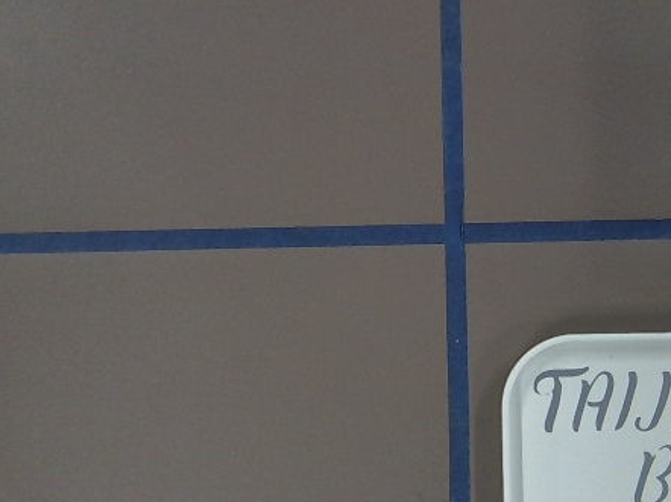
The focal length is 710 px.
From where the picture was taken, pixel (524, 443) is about 33.1 centimetres away.
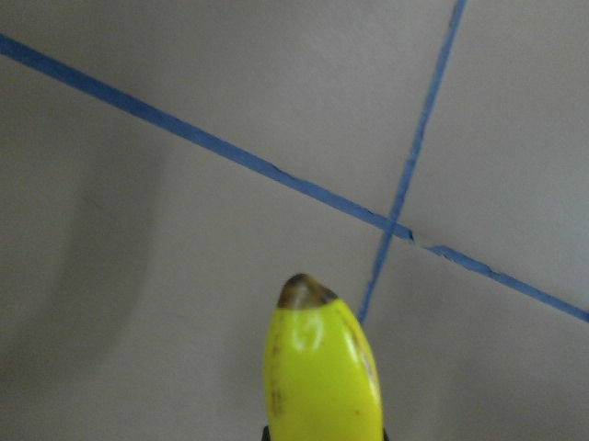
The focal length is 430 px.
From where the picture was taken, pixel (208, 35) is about 27.8 centimetres away.
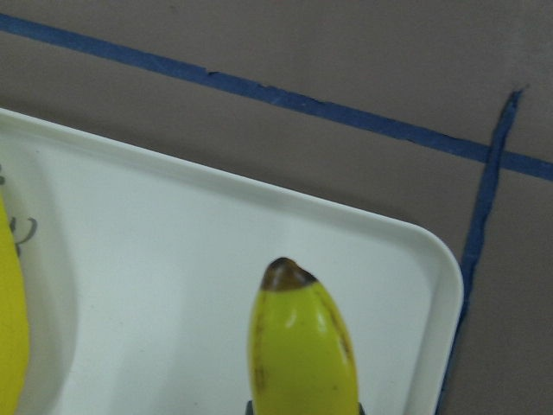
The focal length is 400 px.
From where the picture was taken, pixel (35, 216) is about 22.8 centimetres away.
